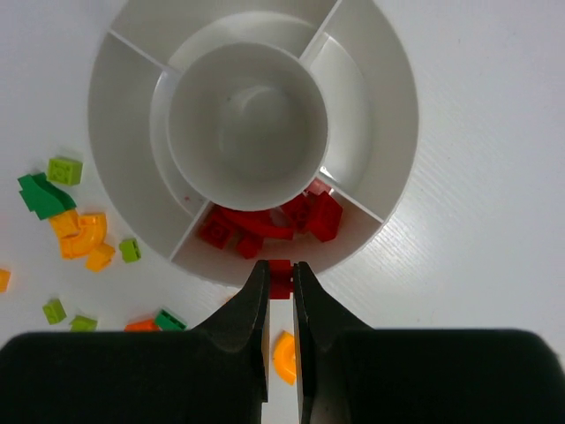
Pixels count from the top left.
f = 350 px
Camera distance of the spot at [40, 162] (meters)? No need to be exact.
0.24
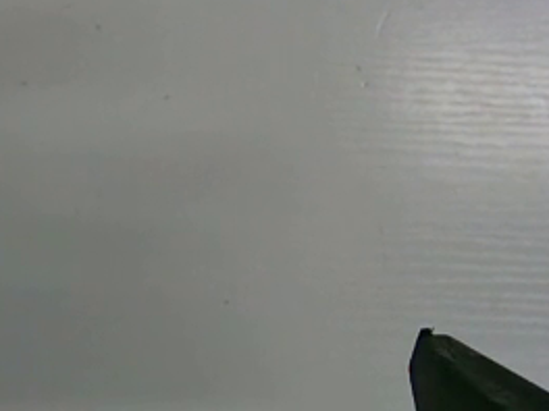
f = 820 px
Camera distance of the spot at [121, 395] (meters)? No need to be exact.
0.30
